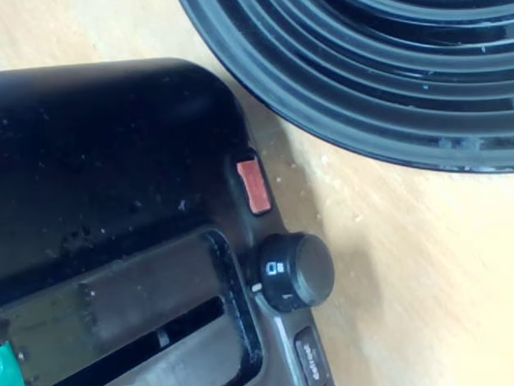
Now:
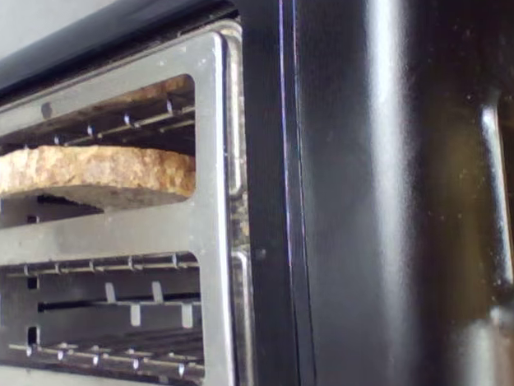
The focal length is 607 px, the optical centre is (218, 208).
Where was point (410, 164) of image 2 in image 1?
out of view
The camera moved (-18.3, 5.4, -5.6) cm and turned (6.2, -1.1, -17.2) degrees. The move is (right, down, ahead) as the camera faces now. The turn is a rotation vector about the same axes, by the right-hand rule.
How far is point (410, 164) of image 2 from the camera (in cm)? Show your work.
In image 1: out of view, so can't triangulate
Depth by eye ≈ 17.6 cm
